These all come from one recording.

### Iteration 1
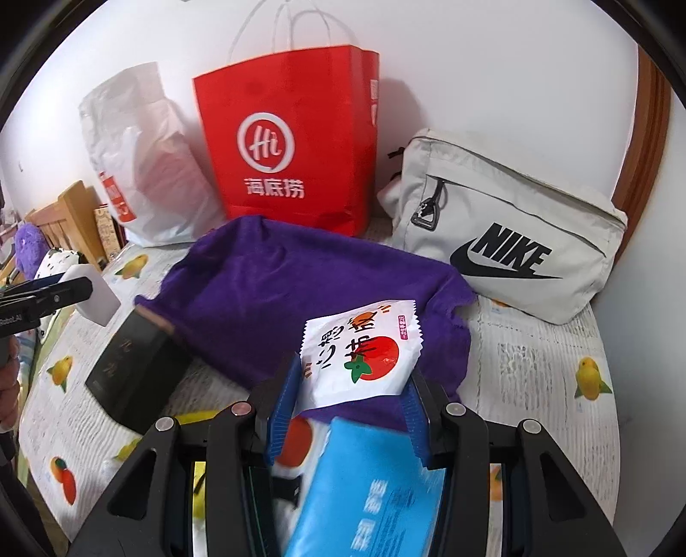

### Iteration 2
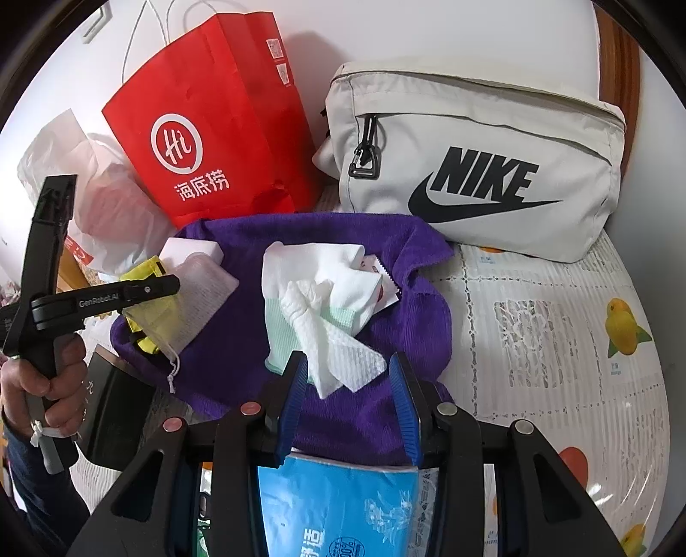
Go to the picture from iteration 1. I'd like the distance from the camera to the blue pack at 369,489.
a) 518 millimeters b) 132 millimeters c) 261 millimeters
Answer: b)
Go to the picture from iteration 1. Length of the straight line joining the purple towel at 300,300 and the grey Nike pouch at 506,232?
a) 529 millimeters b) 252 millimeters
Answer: b)
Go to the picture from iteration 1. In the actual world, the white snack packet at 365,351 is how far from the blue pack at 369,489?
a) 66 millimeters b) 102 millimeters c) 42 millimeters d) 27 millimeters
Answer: b)
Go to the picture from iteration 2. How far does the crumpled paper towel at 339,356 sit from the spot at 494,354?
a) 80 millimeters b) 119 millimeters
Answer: b)
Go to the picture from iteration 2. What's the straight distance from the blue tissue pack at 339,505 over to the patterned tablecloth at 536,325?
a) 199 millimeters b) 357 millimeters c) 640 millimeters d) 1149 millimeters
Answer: a)
